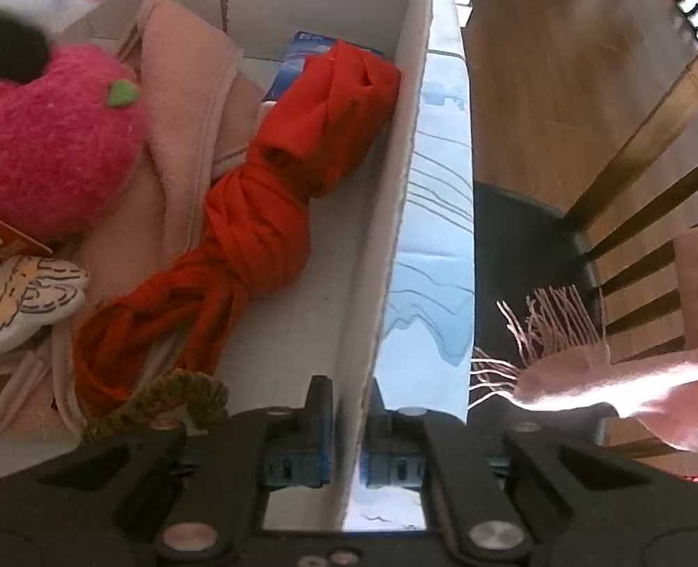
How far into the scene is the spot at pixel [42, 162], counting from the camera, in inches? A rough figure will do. I'd say 6 inches.
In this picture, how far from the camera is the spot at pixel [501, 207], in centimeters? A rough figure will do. 64 centimeters from the camera.
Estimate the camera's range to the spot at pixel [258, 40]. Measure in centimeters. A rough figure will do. That's 27 centimeters.
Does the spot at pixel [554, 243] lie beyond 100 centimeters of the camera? nope
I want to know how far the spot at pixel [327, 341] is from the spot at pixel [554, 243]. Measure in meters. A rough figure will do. About 0.49 meters, straight-line.
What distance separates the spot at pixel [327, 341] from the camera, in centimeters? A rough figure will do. Close to 23 centimeters.
